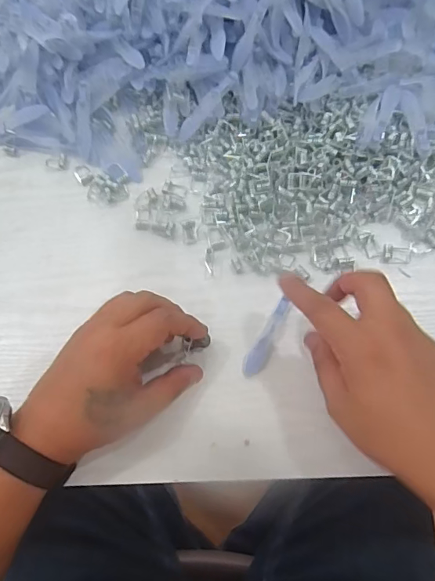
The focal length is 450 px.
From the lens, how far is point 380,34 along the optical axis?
1.621 ft

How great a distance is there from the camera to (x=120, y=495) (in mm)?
478

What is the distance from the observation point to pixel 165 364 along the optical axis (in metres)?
0.38

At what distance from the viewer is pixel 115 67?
18.72 inches

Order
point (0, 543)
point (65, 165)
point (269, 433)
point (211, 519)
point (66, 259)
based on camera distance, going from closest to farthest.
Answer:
point (0, 543) < point (269, 433) < point (66, 259) < point (65, 165) < point (211, 519)

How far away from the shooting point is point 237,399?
14.63 inches

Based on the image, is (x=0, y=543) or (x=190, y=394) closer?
(x=0, y=543)

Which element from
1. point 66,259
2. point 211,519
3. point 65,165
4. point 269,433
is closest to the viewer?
point 269,433

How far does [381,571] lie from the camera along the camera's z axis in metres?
0.47

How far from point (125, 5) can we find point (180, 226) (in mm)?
230

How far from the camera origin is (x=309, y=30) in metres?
0.48

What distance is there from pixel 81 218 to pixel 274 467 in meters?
0.28

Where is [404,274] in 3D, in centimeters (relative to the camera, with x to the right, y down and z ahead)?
(16.1, -1.2, 42.1)

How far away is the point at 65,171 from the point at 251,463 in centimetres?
33.2

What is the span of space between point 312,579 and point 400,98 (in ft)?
1.60

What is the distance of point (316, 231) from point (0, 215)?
30.1cm

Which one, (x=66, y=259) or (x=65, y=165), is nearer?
(x=66, y=259)

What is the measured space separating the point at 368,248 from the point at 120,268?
0.22 meters

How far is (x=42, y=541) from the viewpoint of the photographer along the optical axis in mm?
441

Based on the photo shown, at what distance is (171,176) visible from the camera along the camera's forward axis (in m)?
0.46

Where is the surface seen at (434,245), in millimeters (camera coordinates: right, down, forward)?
(188, -37, 429)

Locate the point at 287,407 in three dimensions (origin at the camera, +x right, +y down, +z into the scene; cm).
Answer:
(5.6, 9.7, 37.2)

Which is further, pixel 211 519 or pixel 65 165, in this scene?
pixel 211 519
